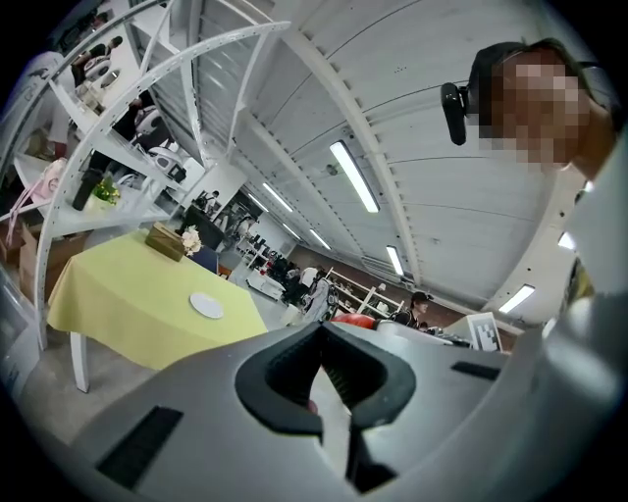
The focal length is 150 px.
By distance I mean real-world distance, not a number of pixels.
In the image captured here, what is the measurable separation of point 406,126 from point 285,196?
4.240 m

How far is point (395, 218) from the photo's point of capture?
2303 millimetres

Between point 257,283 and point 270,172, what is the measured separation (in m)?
3.296

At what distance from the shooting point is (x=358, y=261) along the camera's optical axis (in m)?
4.988

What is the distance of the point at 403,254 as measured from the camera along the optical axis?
3.423 metres

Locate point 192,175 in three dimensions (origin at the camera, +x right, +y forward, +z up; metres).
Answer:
(-4.474, 4.095, 2.740)

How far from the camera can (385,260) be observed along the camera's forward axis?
4.445 metres

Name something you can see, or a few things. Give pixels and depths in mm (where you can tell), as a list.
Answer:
- plate (206, 306): 509 mm
- tissue box (166, 241)

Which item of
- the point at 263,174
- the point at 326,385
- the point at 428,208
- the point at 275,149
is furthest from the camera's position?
the point at 263,174

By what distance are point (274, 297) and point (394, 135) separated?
14.307 ft

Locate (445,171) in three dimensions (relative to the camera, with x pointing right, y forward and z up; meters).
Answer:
(1.507, 1.287, 0.934)

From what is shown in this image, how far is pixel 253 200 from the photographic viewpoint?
4937mm

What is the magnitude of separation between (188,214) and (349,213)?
3.149 meters

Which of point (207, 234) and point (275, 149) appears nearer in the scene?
point (207, 234)

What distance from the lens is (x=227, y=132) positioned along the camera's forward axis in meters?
1.325

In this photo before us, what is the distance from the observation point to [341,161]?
1.764 m

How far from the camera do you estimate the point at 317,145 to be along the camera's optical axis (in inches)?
88.24

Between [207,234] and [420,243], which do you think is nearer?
[207,234]
